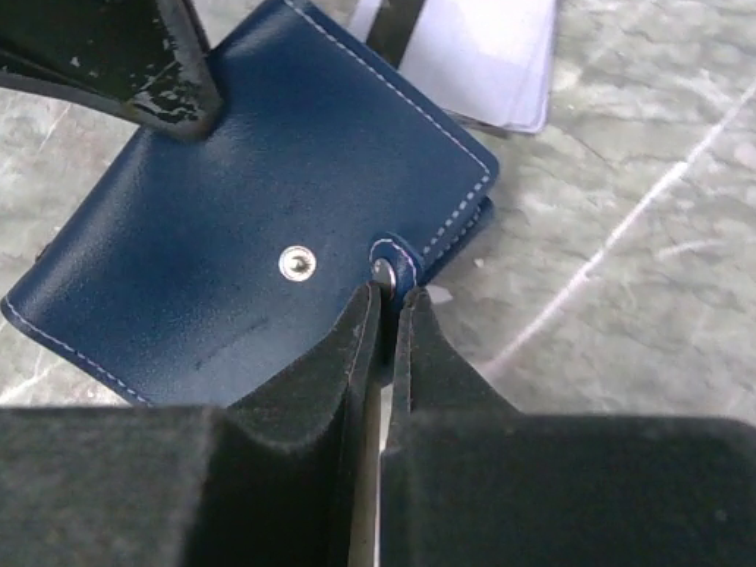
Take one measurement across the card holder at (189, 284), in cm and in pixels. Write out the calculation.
Physical size ≈ 10.3 cm
Edges: (113, 387), (403, 81)
Size in pixels = √((403 − 113)² + (387 − 81)²) = 422 px
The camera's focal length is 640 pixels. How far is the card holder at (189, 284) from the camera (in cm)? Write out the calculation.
Depth = focal length × physical size ÷ size in pixels = 640 × 10.3 ÷ 422 = 15.6 cm
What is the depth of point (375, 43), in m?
0.19
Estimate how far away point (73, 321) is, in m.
0.15
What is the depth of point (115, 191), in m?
0.15
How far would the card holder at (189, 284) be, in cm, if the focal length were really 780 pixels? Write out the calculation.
Depth = focal length × physical size ÷ size in pixels = 780 × 10.3 ÷ 422 = 19.0 cm
